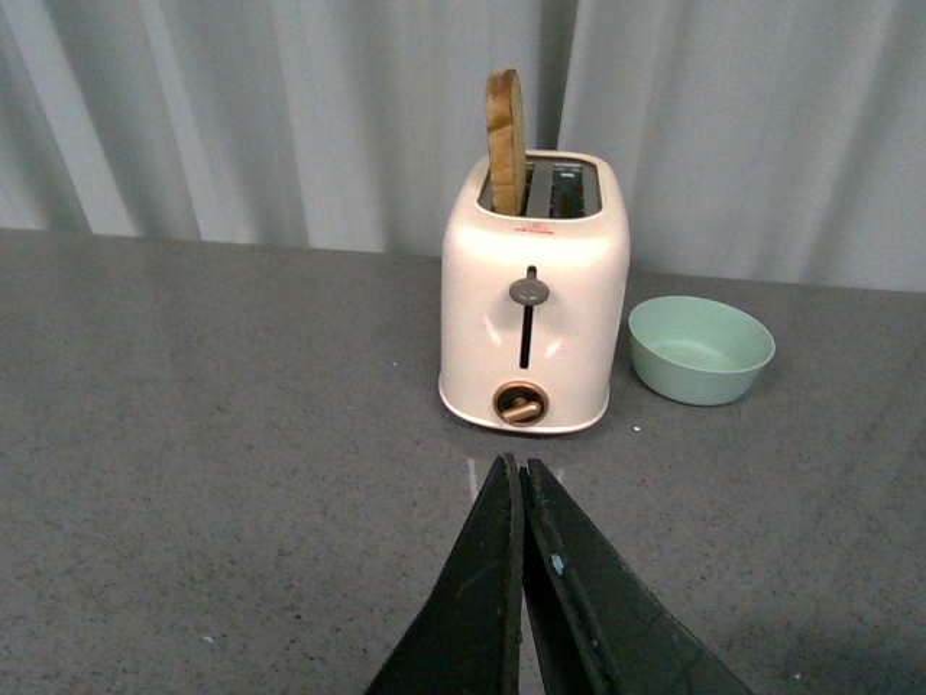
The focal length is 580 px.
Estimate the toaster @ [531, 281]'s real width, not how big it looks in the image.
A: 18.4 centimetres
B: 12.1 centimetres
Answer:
B
